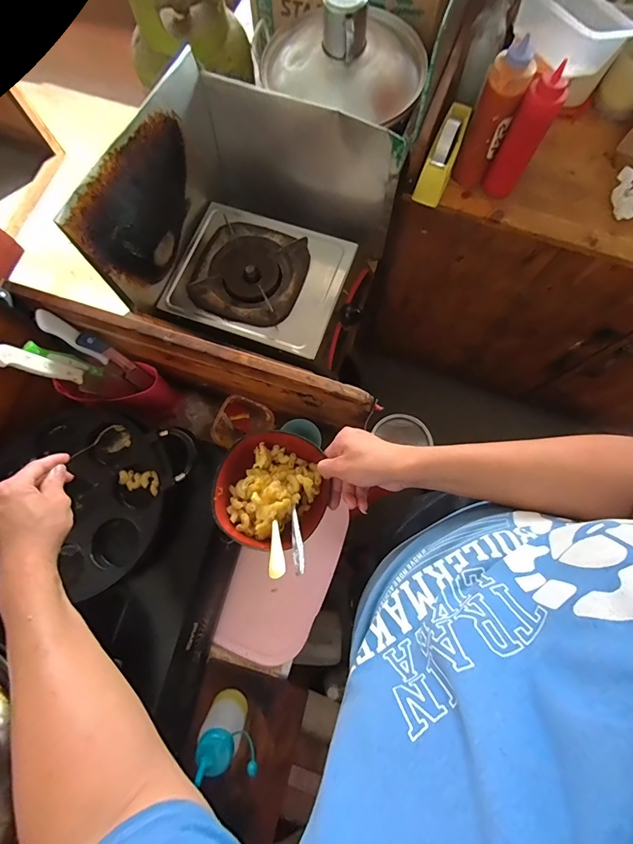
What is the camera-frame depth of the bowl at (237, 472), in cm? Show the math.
Edge pixels: (266, 432), (266, 550)
Real span across the view ≈ 16.1 cm
Apparent span = 550 - 432 = 118 px
Focal length ≈ 380 px
Depth = focal length × real span / apparent span = 380 × 16.1 / 118 = 51.8 cm
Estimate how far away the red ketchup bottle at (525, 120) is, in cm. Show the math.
Edge pixels: (566, 60), (486, 194)
Real span across the view ≈ 29.3 cm
Apparent span = √((566 - 486)² + (194 - 60)²) = 156 px
Depth = focal length × real span / apparent span = 380 × 29.3 / 156 = 71.4 cm
